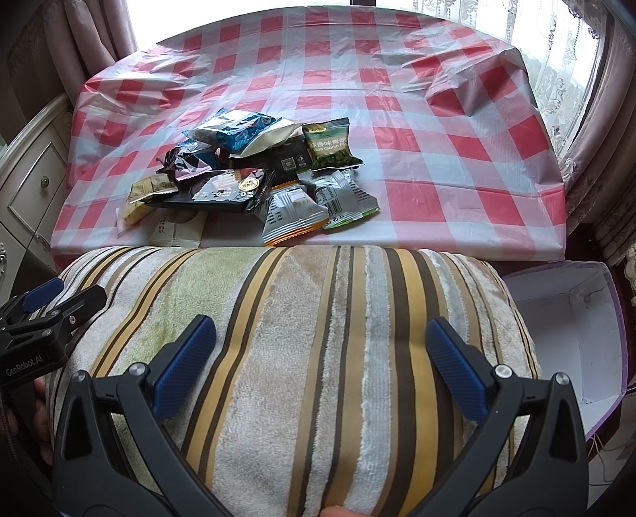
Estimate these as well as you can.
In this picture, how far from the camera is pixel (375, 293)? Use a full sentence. The distance between the lens and pixel (375, 293) is 12.2 cm.
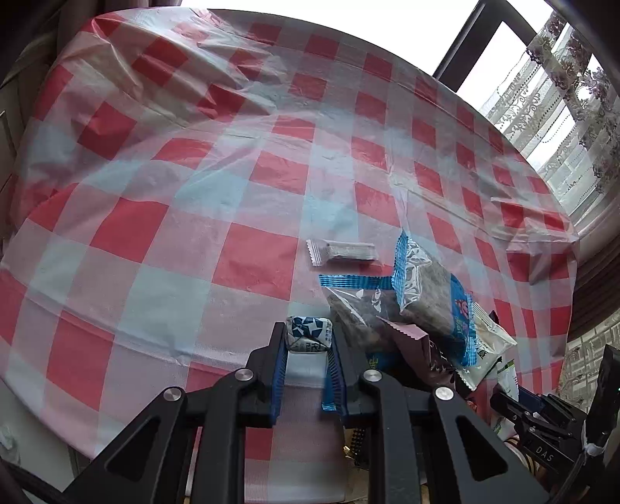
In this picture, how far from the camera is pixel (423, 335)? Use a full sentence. The distance between the lens and pixel (423, 335) is 11.4 cm.
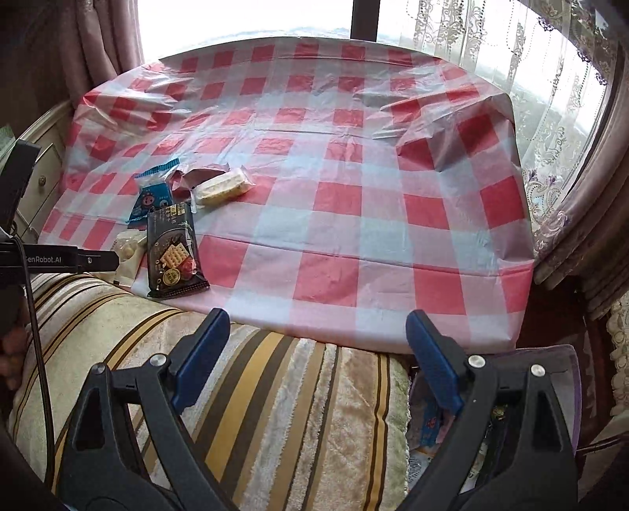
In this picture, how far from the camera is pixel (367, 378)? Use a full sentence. The distance between the lens and pixel (367, 378) is 14.5 cm.
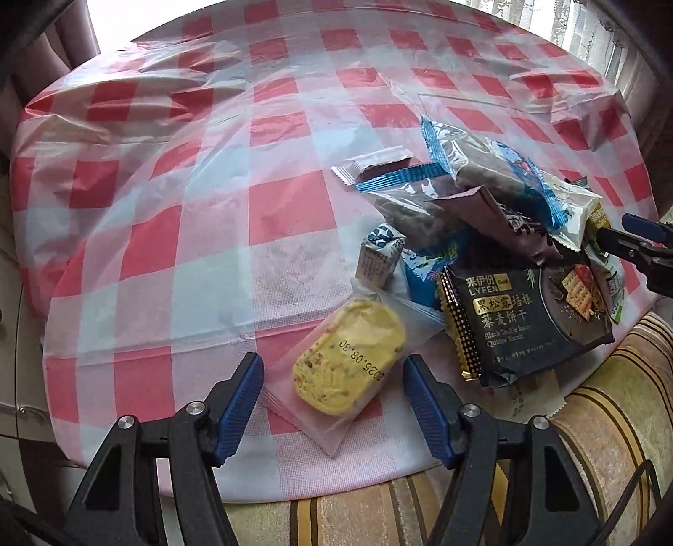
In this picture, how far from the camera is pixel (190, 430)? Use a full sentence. The distance between the lens and pixel (190, 430) is 6.4 cm.
